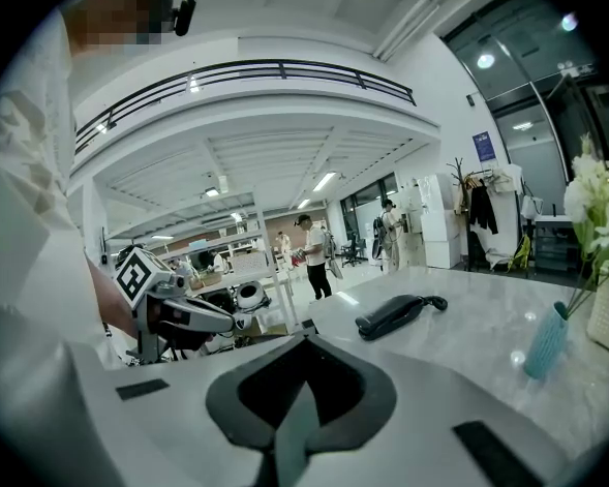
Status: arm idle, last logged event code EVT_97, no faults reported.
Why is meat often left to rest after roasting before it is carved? Resting helps the meat keep its juices when it is cut.
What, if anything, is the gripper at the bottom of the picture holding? nothing
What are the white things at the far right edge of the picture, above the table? white flowers
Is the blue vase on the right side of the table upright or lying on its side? upright
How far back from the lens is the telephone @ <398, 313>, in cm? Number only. 31
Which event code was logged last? EVT_97
